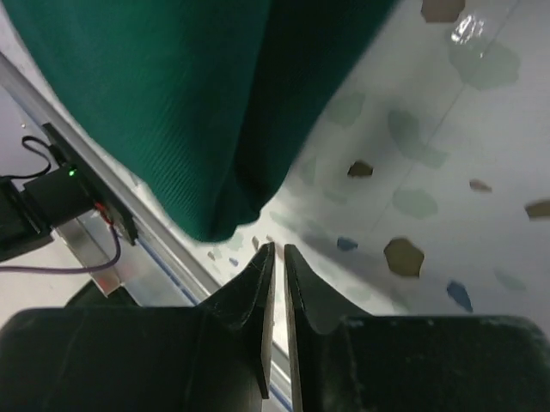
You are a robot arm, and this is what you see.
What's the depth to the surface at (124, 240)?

About 508 millimeters

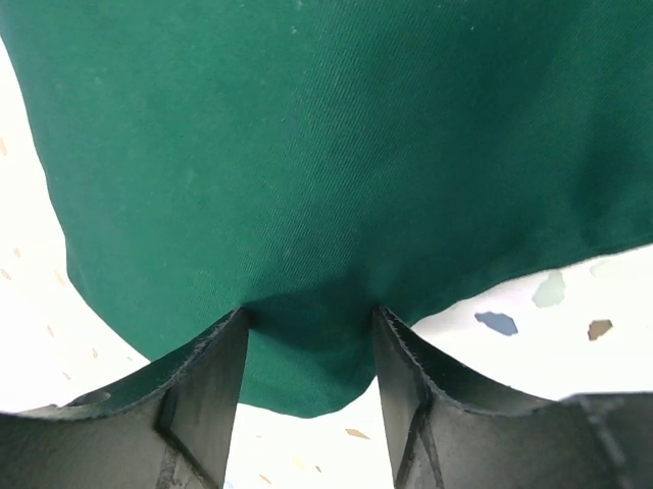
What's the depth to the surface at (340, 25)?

About 89 millimeters

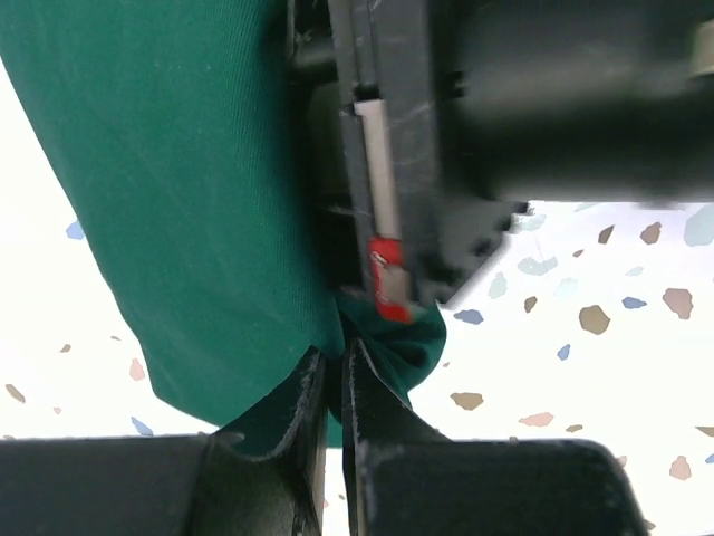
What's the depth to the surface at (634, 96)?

About 67 millimeters

